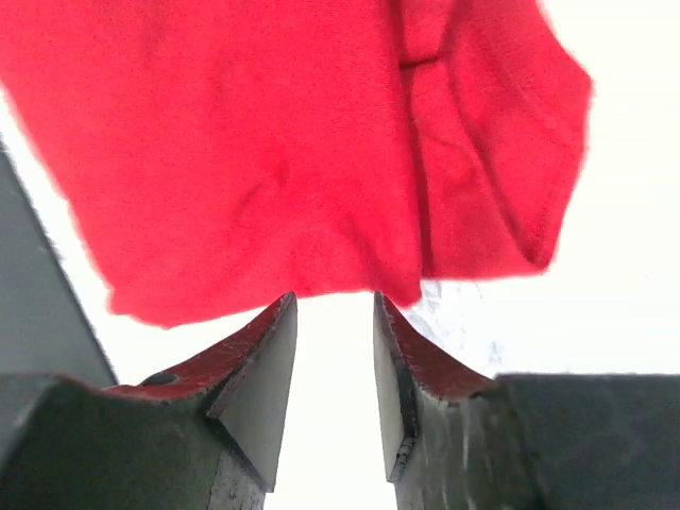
What forward advance puts the fingertips level with the red cloth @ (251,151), in m?
Counting only the direction the gripper points, the red cloth is ahead of the jaw tips by 0.073 metres.
teleop check: sideways distance from claw to the red cloth, in m?
The left-right offset of the red cloth with respect to the end effector is 0.039 metres left.
